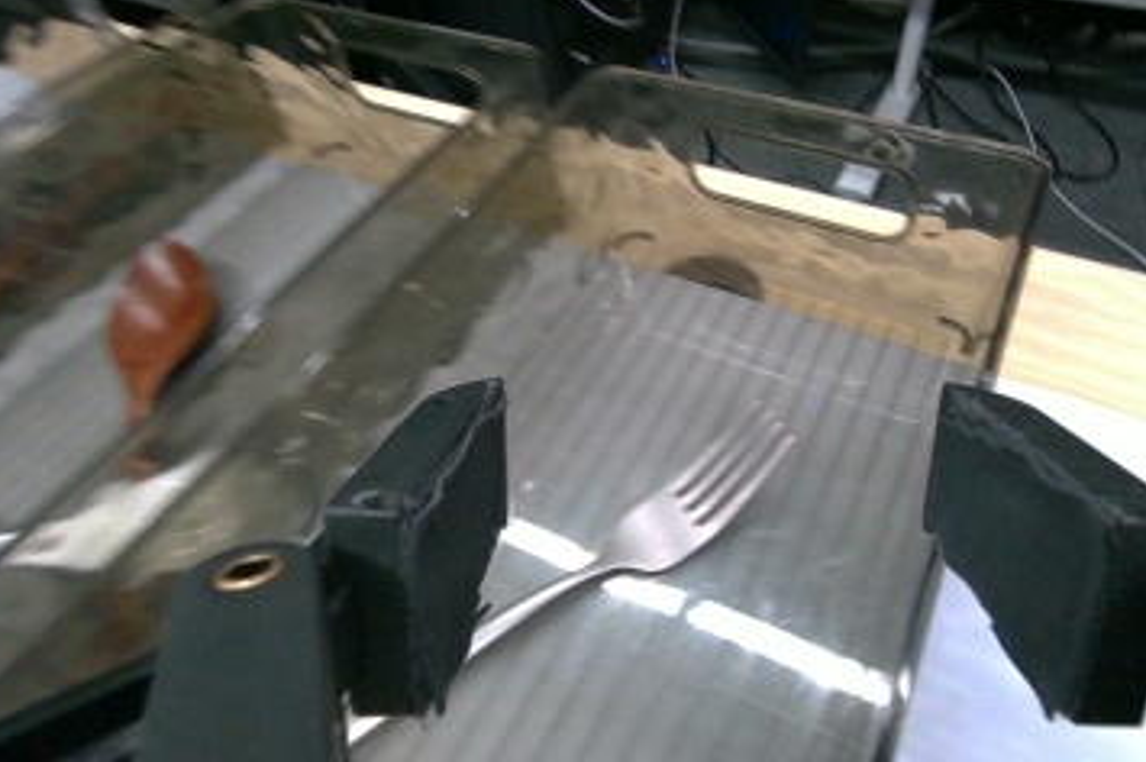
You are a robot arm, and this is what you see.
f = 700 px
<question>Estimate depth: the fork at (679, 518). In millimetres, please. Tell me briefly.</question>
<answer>The fork at (679, 518) is at a depth of 221 millimetres.</answer>
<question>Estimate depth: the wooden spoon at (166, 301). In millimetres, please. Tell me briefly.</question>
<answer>The wooden spoon at (166, 301) is at a depth of 274 millimetres.</answer>
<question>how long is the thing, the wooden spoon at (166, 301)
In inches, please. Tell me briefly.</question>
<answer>Lengthwise, the wooden spoon at (166, 301) comes in at around 2.4 inches.</answer>
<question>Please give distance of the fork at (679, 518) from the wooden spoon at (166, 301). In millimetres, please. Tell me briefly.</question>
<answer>From the fork at (679, 518) to the wooden spoon at (166, 301) it is 219 millimetres.</answer>
